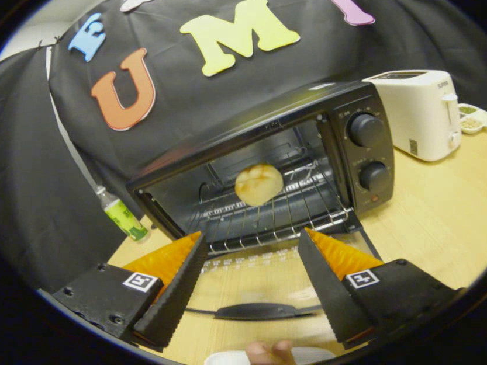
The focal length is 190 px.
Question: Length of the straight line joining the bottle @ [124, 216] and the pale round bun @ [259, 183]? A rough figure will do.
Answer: 0.36 m

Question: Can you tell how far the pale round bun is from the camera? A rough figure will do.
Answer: 0.23 m

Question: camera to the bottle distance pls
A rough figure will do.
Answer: 0.36 m

